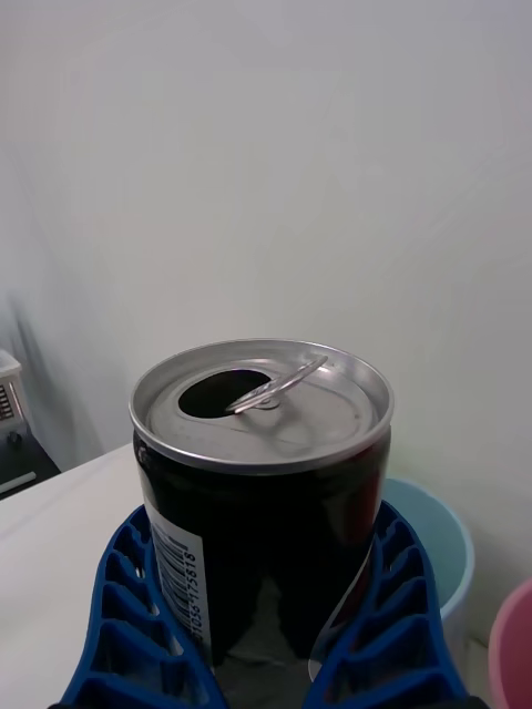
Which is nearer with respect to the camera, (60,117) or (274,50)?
(274,50)

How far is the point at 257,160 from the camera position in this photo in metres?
0.463

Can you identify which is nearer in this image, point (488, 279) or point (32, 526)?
point (488, 279)

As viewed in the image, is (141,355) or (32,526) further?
(141,355)

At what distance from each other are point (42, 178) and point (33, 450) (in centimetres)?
163.9

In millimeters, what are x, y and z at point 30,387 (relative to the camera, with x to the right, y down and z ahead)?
(-1026, 131, 1924)

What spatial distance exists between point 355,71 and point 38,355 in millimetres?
1604

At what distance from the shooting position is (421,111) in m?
0.317

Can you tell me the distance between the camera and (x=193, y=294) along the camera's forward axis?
66.3 centimetres

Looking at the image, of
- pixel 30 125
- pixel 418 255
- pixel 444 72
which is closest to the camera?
pixel 444 72

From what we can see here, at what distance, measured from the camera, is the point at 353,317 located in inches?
17.06

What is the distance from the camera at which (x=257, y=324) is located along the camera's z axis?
0.561m

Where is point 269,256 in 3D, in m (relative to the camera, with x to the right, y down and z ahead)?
(0.010, -0.116, 0.499)

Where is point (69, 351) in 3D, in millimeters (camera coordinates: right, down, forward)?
(-581, -18, 1313)

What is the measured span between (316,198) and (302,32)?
0.138m

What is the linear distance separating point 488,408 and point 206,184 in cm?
41.2

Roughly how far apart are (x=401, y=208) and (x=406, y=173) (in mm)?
27

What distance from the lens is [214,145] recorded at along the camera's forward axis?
0.511 meters

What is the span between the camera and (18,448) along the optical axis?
2204 mm

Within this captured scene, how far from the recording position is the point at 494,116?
0.927ft

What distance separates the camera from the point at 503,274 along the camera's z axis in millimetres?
310

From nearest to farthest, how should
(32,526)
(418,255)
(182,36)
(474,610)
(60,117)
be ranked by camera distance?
(418,255) → (474,610) → (182,36) → (32,526) → (60,117)

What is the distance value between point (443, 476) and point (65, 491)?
0.733 m
